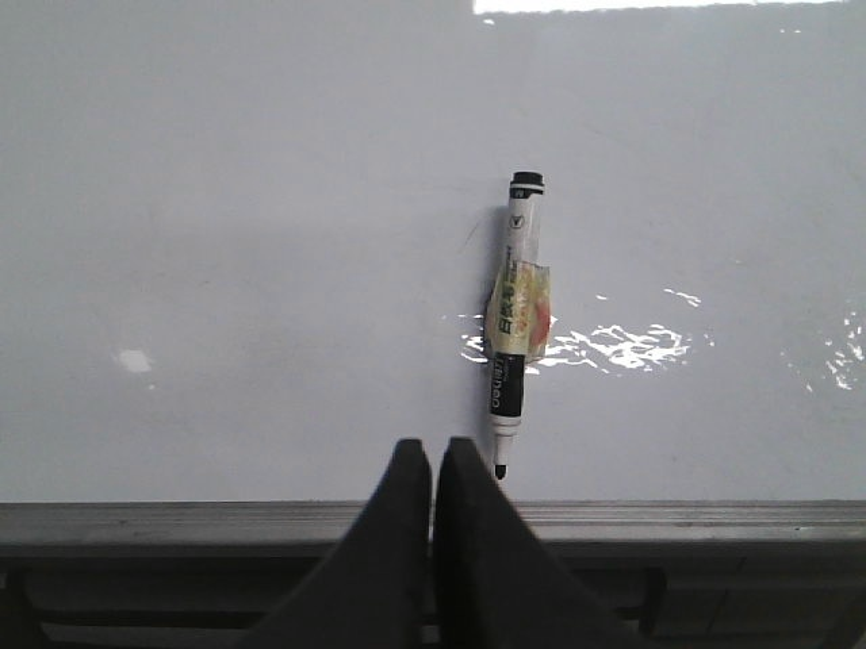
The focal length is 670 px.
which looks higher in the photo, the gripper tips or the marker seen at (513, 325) the marker seen at (513, 325)
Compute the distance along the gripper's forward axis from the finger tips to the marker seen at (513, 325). around 0.167 m
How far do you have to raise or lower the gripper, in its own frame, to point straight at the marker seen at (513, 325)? 0.040 m down
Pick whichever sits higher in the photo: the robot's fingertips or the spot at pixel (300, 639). the robot's fingertips
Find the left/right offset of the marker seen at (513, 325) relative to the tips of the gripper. 0.037 m right
